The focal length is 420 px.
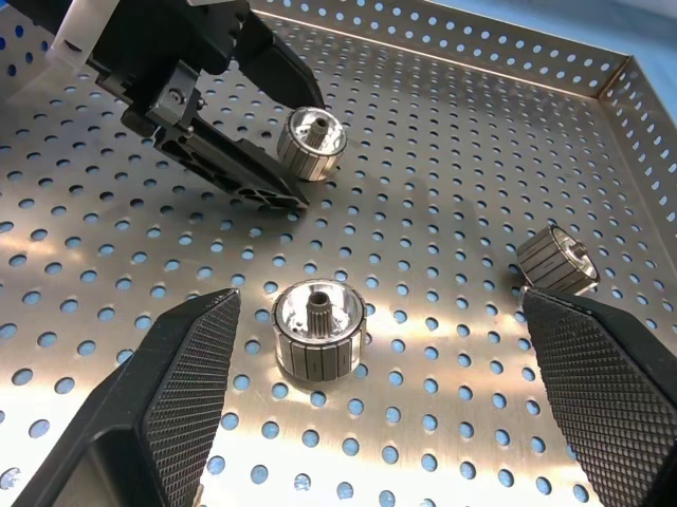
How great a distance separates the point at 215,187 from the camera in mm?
226

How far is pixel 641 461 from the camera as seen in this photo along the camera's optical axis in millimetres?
63

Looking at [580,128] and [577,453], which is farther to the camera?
[580,128]

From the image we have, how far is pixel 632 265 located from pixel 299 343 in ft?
0.757

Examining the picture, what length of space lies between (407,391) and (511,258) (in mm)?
111

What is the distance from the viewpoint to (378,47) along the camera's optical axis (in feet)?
1.175

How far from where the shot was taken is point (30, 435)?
5.55 inches

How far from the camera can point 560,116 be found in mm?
359

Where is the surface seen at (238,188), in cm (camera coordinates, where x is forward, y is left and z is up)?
(20.5, 4.6, 3.2)

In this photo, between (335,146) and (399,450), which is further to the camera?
(335,146)

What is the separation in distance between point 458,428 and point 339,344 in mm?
66

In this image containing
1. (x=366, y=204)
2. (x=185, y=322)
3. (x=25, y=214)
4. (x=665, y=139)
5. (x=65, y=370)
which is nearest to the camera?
(x=185, y=322)

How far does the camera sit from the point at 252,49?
0.222 m

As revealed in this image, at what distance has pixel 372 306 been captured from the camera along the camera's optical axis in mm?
200

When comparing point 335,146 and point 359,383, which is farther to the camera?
point 335,146

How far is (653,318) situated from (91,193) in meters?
0.313

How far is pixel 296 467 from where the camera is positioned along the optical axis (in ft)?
0.489

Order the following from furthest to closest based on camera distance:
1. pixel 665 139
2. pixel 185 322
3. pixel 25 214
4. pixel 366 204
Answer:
pixel 665 139, pixel 366 204, pixel 25 214, pixel 185 322

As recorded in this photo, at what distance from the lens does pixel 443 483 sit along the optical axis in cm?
15.6

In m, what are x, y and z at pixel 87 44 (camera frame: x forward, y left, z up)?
(0.151, 0.090, 0.077)

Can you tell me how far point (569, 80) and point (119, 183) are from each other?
1.263 feet

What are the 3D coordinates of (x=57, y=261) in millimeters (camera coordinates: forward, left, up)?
(181, 120, -3)

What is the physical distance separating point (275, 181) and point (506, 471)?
16.2cm
